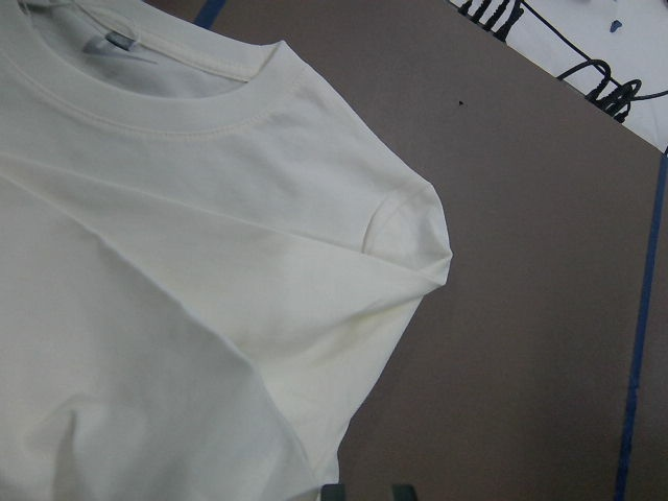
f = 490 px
Operator: Please verify whether the lens is less than 50 cm from the surface at <261, 425>. (Y/N)
Robot: Y.
Operator: From the camera, how far is the surface at <232, 414> in cm?
Robot: 22.4 cm.
Operator: For this image, determine the depth of the surface at <96, 230>. (in cm)
Robot: 24.7 cm.
Operator: distance camera the surface at <180, 141>
(in cm)
Robot: 27.5 cm.
Operator: Can you tell how far the surface at <537, 330> is from the camera in cm?
Robot: 34.6 cm.
